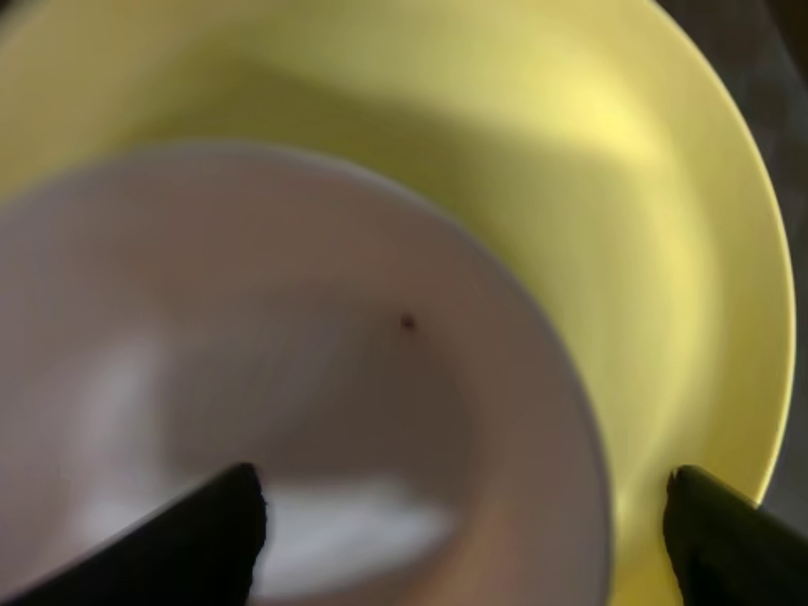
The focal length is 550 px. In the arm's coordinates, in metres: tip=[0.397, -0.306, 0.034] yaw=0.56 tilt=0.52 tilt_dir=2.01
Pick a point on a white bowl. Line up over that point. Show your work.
White bowl: pixel (253, 371)
Where the gripper would land: (446, 469)
Offset right in the image ≈ -0.041 m
Offset up in the image ≈ 0.020 m
Image right, in the arm's axes = (cos(yaw), sin(yaw)) = (cos(0.56), sin(0.56)) = (0.847, 0.531)
Image up, in the arm's axes = (-sin(yaw), cos(yaw)) = (-0.531, 0.847)
Move = offset right · image right + offset up · image up = -0.041 · (0.847, 0.531) + 0.020 · (-0.531, 0.847) = (-0.045, -0.005) m
New position = tip + move = (0.397, -0.306) + (-0.045, -0.005) = (0.352, -0.311) m
Distance to move = √((-0.045)² + (-0.005)²) = 0.045 m
Lined up to begin with (within 0.02 m)? 0.045 ≥ 0.02, so no
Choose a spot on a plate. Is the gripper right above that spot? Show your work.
Plate: pixel (623, 219)
Where the gripper would land: (446, 469)
Offset right in the image ≈ 0.041 m
Offset up in the image ≈ 0.057 m
Image right, in the arm's axes = (cos(yaw), sin(yaw)) = (cos(0.56), sin(0.56)) = (0.847, 0.531)
Image up, in the arm's axes = (-sin(yaw), cos(yaw)) = (-0.531, 0.847)
Move = offset right · image right + offset up · image up = 0.041 · (0.847, 0.531) + 0.057 · (-0.531, 0.847) = (0.004, 0.070) m
New position = tip + move = (0.397, -0.306) + (0.004, 0.070) = (0.401, -0.236) m
Distance to move = √(0.004² + 0.070²) = 0.070 m
Lined up (within 0.02 m)? 0.070 ≥ 0.02, so no
